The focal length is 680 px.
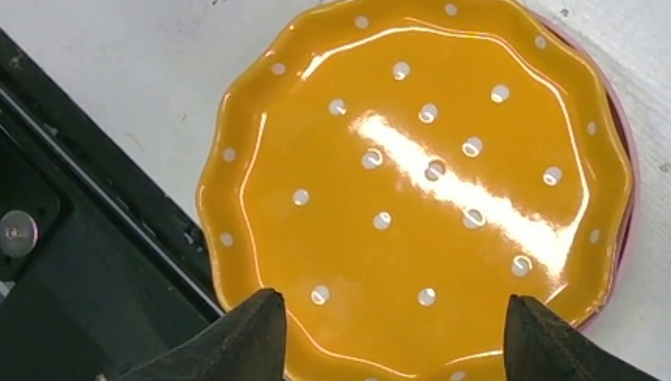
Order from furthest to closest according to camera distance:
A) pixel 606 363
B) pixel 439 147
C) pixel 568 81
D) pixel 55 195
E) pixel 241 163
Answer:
pixel 55 195
pixel 241 163
pixel 439 147
pixel 568 81
pixel 606 363

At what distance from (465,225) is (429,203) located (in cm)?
2.0

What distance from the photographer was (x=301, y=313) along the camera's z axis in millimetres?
323

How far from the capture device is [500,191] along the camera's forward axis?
11.93 inches

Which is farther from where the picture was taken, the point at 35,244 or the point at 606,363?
the point at 35,244

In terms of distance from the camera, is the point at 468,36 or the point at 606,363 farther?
the point at 468,36

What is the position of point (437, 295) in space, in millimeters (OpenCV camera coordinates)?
(47, 48, 305)

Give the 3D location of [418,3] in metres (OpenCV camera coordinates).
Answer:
(0.040, -0.087, 0.320)

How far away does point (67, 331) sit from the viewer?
17.18 inches

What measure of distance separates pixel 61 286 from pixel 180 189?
0.336 ft

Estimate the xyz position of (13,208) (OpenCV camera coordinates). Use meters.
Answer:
(-0.201, 0.012, 0.447)

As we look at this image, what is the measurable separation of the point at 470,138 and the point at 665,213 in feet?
0.35

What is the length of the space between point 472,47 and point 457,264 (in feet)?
0.33

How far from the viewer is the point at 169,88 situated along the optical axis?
42.2 cm

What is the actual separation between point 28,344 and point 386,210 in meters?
0.27

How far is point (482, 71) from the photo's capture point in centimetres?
31.3

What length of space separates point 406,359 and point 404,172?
87 mm

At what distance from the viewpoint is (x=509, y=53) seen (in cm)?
30.9

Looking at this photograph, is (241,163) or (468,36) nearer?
(468,36)

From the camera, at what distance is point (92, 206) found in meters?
0.44

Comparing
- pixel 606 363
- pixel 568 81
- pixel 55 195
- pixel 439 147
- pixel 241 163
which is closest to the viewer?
pixel 606 363

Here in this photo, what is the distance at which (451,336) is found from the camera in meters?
0.30

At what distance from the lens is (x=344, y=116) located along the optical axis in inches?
13.04
